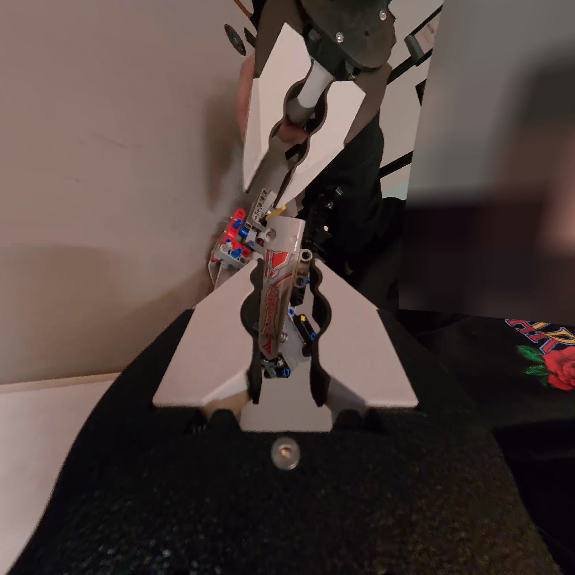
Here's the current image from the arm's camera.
1. What's the camera depth reading for the grey beam seen at (263,202)? No need to be exact. Spell it out.
Two hundred twenty-six millimetres
2. Calculate the distance from the red sticker seen at (280,280) to the grey beam seen at (263,202). No need to be exact. Spell it out.
One hundred twelve millimetres
3. Quick one: depth of the red sticker seen at (280,280)? No need to be exact. Spell it out.
One hundred forty-five millimetres
4. What's the distance to the spot at (257,202) from the camera position? No need to be exact. Spell it out.
Two hundred nineteen millimetres
5. is the spot at (36,394) closer than 60 millimetres to the camera
No
6. camera to the spot at (335,150) distance pls
No need to be exact. Spell it out.
One hundred sixty-five millimetres
